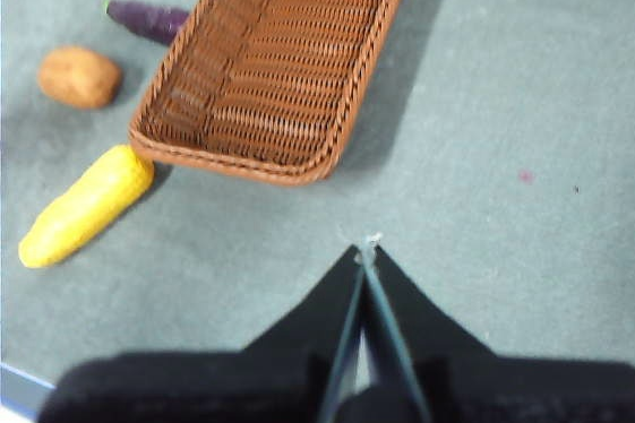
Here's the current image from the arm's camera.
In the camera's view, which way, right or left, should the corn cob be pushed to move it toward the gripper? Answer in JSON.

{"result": "right"}

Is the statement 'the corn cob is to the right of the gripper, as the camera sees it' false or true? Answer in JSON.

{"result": "false"}

